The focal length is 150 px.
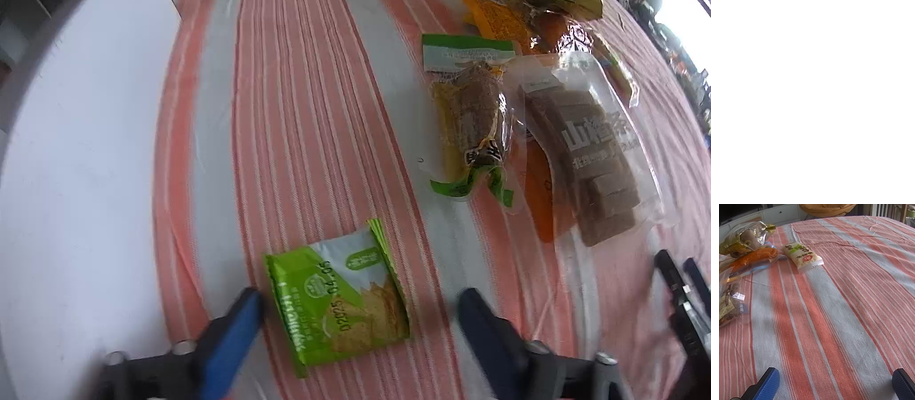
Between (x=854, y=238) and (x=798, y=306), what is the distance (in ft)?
0.743

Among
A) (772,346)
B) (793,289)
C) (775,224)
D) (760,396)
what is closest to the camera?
(760,396)

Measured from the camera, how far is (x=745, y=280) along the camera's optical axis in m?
0.229

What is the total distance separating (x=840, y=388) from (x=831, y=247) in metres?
0.245

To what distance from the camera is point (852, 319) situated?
148 millimetres

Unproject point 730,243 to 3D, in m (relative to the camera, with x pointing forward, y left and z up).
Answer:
(0.212, 0.144, 0.103)

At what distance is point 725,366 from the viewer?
0.121 metres

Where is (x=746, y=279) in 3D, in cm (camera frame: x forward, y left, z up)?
(22.9, 11.4, 4.0)

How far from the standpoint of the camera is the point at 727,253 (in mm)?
231

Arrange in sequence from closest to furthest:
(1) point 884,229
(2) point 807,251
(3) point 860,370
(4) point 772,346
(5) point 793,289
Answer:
(3) point 860,370, (4) point 772,346, (5) point 793,289, (2) point 807,251, (1) point 884,229

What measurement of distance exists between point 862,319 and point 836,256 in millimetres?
140

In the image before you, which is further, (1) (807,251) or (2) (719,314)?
(1) (807,251)

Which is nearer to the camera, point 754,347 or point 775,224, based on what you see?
point 754,347

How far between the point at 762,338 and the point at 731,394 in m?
0.063

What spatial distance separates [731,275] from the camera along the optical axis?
0.224 meters

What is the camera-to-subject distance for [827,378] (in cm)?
10.7

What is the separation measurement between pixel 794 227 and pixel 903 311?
1.284 ft

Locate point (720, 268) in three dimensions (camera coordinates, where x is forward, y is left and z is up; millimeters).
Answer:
(238, 179, 70)

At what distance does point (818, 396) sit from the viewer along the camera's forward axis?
0.317 ft

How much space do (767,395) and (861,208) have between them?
2640 mm

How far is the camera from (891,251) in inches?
10.19

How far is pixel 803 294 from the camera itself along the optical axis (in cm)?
18.2
